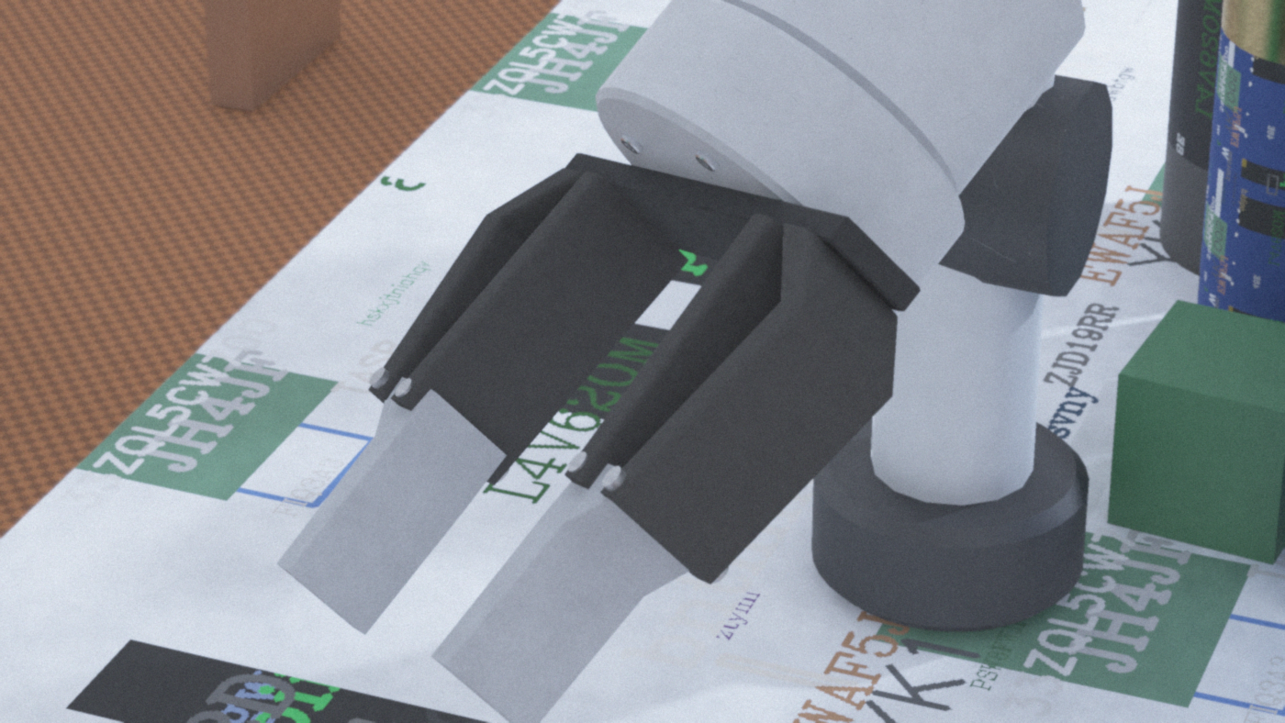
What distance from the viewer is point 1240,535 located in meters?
1.06

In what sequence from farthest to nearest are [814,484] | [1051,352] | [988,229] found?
[1051,352] → [814,484] → [988,229]

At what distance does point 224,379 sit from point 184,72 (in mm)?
2449

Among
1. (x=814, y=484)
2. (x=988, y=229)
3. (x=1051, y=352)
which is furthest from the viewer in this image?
(x=1051, y=352)

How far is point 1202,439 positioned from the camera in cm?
104.7

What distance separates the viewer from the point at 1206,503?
41.59 inches

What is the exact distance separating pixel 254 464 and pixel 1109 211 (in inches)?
13.19

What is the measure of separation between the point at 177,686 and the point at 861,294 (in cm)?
40.1

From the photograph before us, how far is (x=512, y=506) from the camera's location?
1.08m

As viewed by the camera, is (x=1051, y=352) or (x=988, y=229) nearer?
(x=988, y=229)

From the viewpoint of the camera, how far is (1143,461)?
1.06 metres

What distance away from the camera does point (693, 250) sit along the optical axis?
0.73 metres

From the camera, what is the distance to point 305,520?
1.08m

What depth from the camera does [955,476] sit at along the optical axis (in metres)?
1.01

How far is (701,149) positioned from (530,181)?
603mm

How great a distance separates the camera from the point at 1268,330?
1.07 m

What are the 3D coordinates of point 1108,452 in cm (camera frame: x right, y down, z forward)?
(14.6, 2.9, 111.3)

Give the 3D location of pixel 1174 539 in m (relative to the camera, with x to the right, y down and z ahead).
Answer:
(0.160, 0.054, 1.067)

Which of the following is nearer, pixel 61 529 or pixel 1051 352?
pixel 61 529

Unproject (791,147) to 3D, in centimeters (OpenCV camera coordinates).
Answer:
(2.8, -4.0, 67.1)

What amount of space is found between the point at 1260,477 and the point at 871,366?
0.43 m

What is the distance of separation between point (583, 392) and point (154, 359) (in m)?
1.94

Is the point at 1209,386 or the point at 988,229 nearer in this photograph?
the point at 988,229
